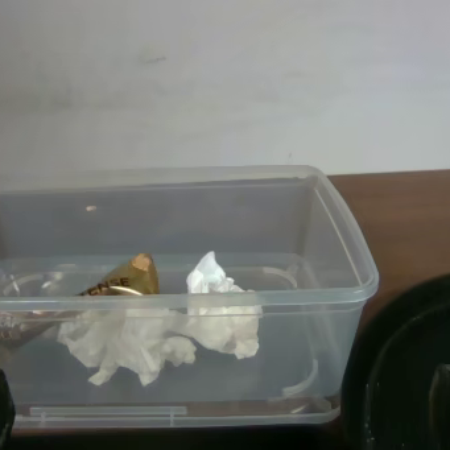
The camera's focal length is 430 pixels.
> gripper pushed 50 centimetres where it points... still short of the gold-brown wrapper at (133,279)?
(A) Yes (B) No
(B) No
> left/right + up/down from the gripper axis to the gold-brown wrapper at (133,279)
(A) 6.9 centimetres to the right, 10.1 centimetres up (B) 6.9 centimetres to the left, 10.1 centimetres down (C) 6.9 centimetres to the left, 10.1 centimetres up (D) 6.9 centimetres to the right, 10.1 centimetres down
(B) 6.9 centimetres to the left, 10.1 centimetres down
